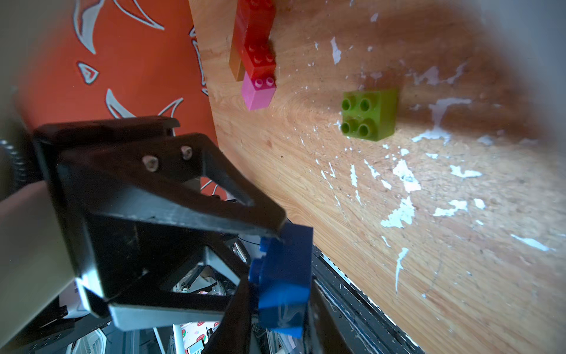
Prompt: How far would I have to move to get from the loose lime green brick at (368,115) to the blue brick at (288,261) in a straight line, in centimetres? Reply in plain English.
Response: Around 10.7cm.

Prompt: camera to the loose lime green brick at (368,115) distance pls
(in centimetres) Reply in plain English.
Response: I'd say 13.8cm.

Prompt: Planning a pinch grasp on the blue brick at (288,261): how wide is it, in centimetres? Reply in plain English.
Response: That'd be about 2.7cm.

